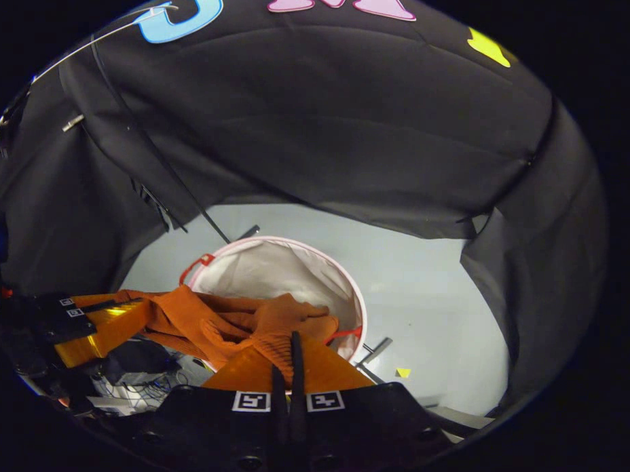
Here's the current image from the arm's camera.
The z-distance from the camera to the thin dark pole seen at (201, 210) is 41.5 inches.
Between point (433, 153) and point (137, 247), the one that comes first in depth is point (433, 153).
The picture puts point (184, 182) at a depth of 33.1 inches.
From where the picture was taken, point (163, 177) is about 31.0 inches away.
The picture puts point (131, 104) at a depth of 16.4 inches.
The distance of the thin dark pole seen at (201, 210) from point (163, 177) is about 12.5 inches.
